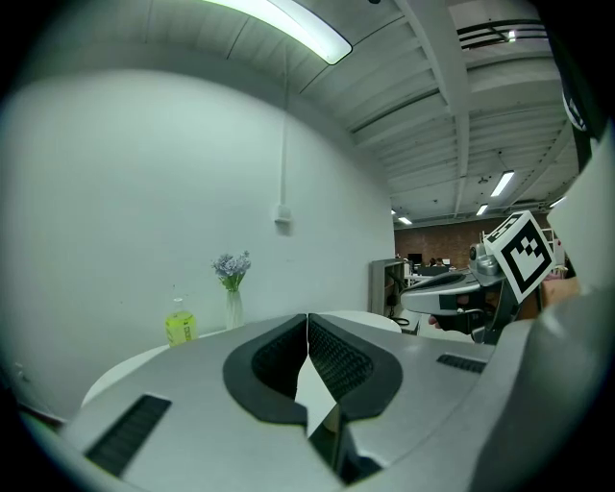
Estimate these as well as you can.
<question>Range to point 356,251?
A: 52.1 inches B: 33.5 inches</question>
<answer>A</answer>
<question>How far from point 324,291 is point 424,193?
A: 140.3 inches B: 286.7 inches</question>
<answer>A</answer>
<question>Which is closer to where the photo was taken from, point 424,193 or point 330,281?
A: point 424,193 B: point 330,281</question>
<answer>B</answer>
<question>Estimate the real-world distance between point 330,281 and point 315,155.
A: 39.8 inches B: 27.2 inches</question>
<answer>A</answer>
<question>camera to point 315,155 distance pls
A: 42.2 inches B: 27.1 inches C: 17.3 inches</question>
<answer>A</answer>
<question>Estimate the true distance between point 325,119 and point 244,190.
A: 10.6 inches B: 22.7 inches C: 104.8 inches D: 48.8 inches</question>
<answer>D</answer>
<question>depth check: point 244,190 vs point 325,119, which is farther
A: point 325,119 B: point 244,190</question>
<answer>A</answer>
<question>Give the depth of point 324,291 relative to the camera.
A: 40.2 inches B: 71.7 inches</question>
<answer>A</answer>
